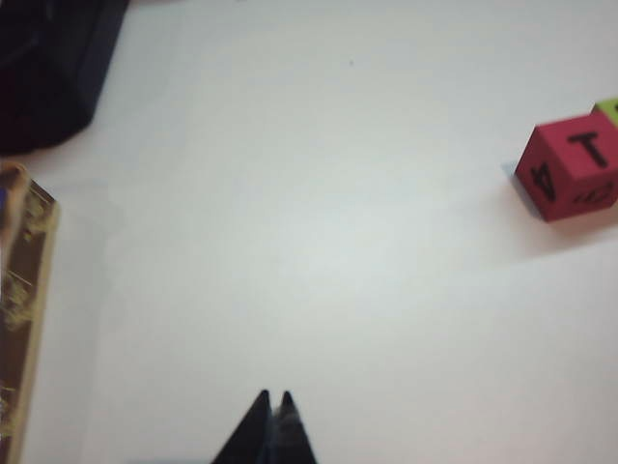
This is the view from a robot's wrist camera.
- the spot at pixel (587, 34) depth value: 43.2cm
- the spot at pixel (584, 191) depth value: 29.6cm
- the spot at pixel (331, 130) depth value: 39.1cm
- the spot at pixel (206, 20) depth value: 50.3cm
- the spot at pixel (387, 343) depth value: 28.0cm
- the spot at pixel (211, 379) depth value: 27.7cm
